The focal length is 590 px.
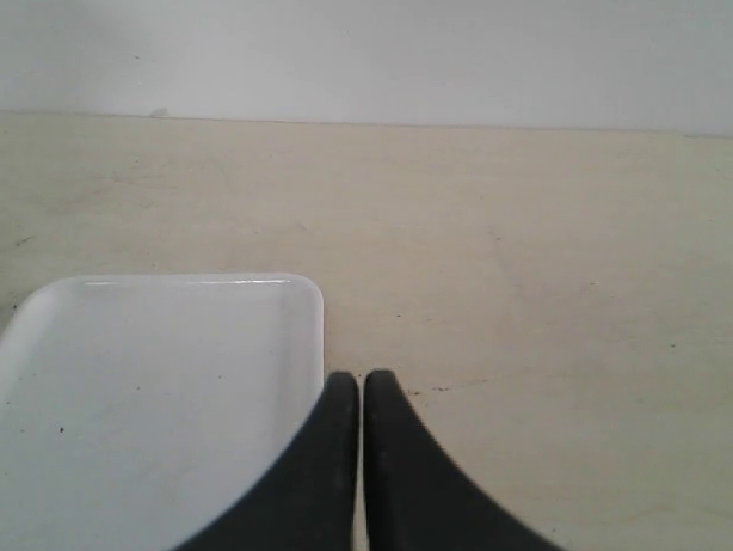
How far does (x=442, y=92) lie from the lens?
0.62 metres

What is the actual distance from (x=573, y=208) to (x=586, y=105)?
17.2 centimetres

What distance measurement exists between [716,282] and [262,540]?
46.7 cm

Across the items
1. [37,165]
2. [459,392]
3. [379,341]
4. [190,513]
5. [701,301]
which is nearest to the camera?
[190,513]

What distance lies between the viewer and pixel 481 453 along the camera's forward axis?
320 mm

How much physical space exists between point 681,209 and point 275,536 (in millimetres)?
550

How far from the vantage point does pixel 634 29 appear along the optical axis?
1.888 feet

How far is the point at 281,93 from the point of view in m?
0.63

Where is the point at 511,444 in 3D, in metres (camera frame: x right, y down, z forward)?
(0.079, 0.091, 0.325)

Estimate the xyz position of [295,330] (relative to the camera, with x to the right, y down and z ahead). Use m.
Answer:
(-0.047, 0.036, 0.388)

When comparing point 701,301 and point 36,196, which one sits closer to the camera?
point 701,301

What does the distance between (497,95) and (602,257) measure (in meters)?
0.24

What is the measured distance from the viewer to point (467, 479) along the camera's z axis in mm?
79

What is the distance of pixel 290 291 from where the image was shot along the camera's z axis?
41.7 cm

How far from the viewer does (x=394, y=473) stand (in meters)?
0.08

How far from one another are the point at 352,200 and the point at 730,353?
308mm

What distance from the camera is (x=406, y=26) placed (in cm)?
58.0

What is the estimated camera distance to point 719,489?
1.009 feet

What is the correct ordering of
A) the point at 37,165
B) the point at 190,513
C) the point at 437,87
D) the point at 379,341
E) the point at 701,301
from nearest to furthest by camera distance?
the point at 190,513 → the point at 379,341 → the point at 701,301 → the point at 37,165 → the point at 437,87

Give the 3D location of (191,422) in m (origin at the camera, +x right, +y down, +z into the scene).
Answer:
(-0.097, 0.081, 0.332)

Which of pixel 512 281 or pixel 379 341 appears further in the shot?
pixel 512 281

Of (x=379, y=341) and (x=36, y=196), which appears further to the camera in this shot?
(x=36, y=196)

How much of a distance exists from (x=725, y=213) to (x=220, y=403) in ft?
1.50
